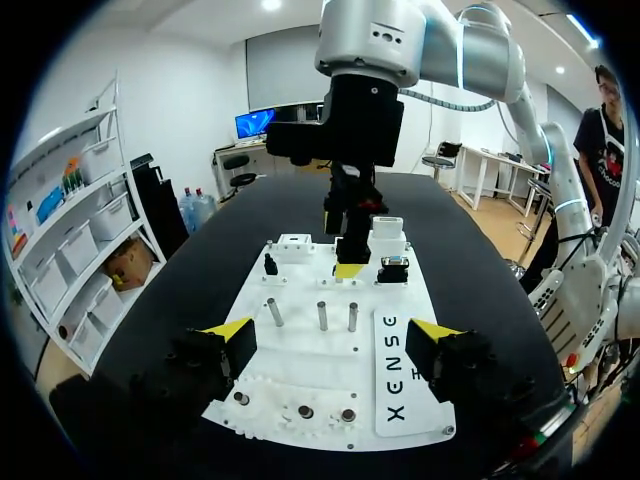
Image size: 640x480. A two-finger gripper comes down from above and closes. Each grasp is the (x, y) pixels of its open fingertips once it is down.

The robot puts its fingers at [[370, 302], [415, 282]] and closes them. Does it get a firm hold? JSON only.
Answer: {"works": false, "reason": "slips"}

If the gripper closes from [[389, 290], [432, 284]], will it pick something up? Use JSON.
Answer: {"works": false, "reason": "slips"}

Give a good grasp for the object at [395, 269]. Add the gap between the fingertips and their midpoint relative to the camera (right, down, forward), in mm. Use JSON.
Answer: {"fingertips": [[370, 288], [409, 269]], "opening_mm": 69, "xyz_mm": [80, 44, 264]}

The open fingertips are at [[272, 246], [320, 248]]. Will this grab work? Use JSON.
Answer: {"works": true}

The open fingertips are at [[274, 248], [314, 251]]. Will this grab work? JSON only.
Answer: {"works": true}

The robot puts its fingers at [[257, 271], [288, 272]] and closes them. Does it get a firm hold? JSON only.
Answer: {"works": true}

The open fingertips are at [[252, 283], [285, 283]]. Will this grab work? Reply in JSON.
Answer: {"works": false, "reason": "misses"}

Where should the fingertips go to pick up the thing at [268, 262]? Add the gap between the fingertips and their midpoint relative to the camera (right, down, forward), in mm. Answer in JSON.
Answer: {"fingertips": [[261, 274], [283, 271]], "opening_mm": 31, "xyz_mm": [-79, 39, 280]}

